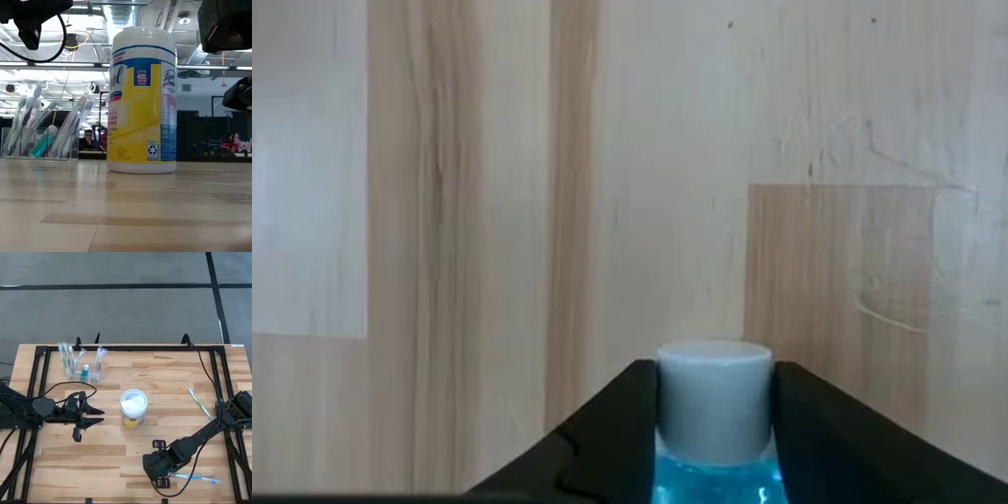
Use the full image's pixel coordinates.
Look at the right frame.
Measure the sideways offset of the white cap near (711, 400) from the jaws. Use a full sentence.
Centering the tool tip on the white cap near (711, 400) calls for a sideways translation of 2 millimetres left.
